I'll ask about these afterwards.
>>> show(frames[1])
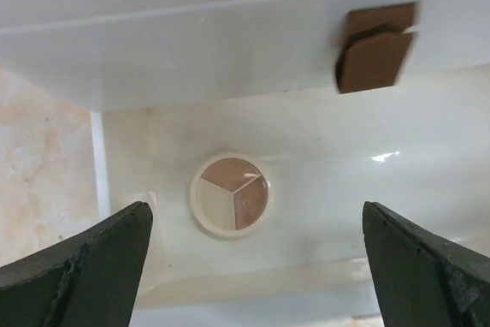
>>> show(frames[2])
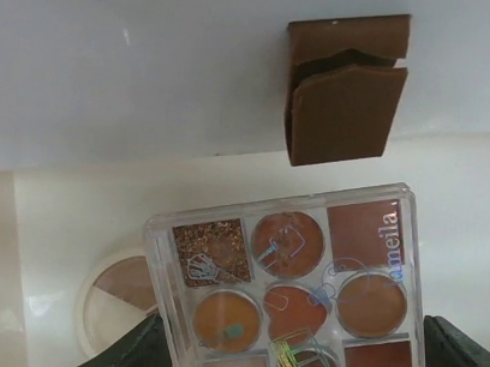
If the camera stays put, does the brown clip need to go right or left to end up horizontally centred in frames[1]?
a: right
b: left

b

